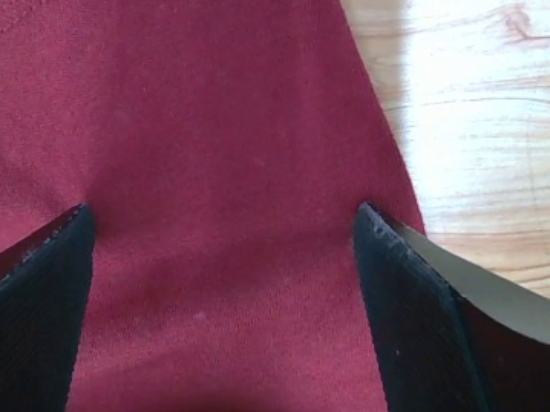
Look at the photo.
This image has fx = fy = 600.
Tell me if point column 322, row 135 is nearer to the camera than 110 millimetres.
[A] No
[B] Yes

A

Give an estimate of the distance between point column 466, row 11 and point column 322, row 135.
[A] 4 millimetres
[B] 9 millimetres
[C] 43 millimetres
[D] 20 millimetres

C

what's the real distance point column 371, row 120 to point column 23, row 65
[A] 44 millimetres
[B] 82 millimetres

B

